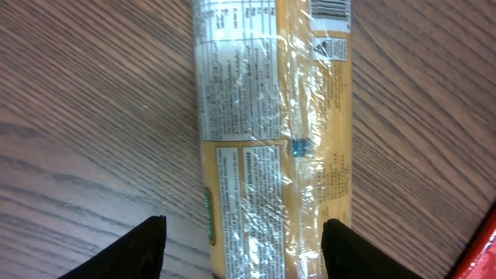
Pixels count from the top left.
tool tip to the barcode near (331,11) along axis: 5.9 centimetres
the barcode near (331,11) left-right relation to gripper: Right
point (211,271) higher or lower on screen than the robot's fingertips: Lower
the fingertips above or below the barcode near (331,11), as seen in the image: Below
